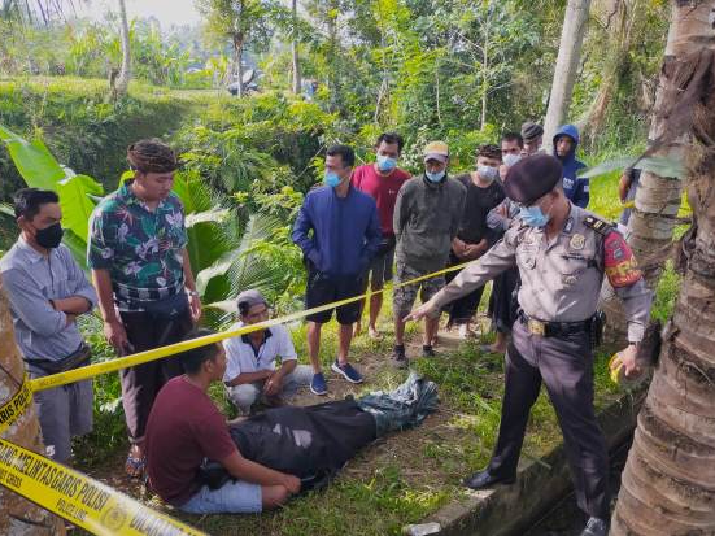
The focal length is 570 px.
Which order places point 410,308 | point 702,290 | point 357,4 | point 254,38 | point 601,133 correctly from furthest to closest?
point 254,38 > point 357,4 > point 601,133 > point 410,308 > point 702,290

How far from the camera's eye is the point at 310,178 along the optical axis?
1221 centimetres

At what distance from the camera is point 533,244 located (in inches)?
111

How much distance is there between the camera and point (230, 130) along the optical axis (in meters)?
11.3

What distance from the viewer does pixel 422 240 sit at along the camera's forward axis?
170 inches

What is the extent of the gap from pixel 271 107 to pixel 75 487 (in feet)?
39.2

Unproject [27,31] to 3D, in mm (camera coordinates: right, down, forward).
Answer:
(-1246, -893, 2168)

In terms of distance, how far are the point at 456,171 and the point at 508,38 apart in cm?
287

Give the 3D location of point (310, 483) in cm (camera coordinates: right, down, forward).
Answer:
(-26, 120, 319)

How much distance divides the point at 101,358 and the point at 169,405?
80.8 inches

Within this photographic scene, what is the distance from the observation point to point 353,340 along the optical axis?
508cm

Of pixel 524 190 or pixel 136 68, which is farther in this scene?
pixel 136 68

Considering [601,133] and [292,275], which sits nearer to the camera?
[292,275]

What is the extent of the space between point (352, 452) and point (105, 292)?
1665 millimetres

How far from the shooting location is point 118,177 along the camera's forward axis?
12661 millimetres

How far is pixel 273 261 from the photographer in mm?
6282

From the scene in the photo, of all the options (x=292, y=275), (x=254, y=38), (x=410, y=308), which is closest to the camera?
(x=410, y=308)

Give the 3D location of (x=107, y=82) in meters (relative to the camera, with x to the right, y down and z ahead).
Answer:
(-6.53, -4.84, 14.95)

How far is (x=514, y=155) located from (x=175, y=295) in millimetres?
3001

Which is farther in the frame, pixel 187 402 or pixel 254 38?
pixel 254 38

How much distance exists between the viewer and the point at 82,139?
39.2ft

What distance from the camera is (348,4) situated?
13648 mm

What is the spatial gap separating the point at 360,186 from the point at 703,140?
11.8ft
